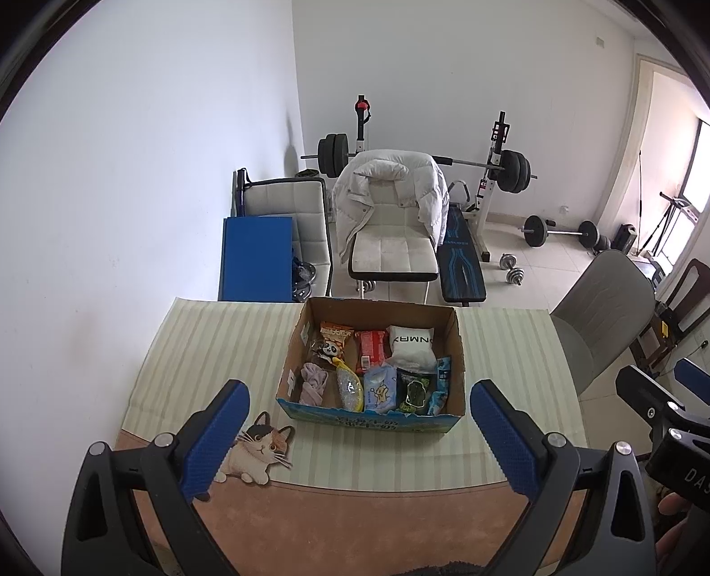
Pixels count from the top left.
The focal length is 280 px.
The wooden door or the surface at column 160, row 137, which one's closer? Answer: I'd need a view that shows the wooden door, and this one doesn't.
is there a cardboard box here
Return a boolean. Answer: True
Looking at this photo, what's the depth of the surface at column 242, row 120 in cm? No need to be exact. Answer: 101cm
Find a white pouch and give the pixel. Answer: column 413, row 346
